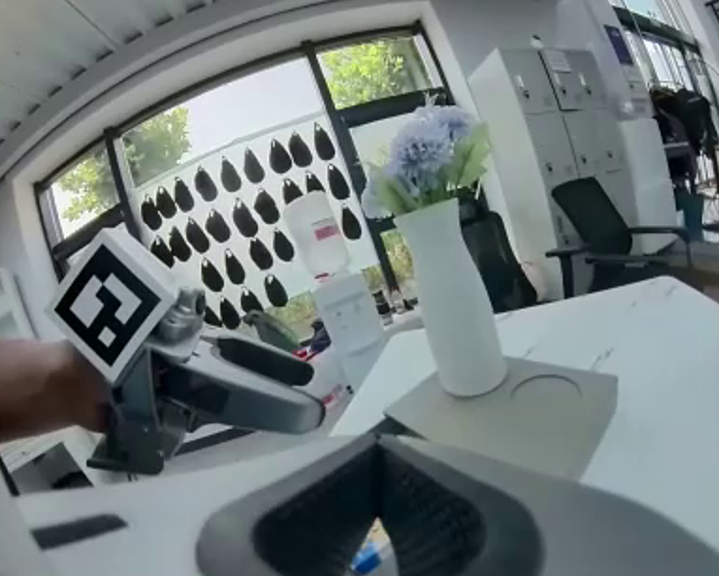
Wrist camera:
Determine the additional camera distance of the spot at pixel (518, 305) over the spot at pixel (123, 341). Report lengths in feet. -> 3.9 feet
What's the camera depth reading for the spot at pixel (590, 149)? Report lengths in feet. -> 4.7 feet
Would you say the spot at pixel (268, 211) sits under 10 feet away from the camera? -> Yes
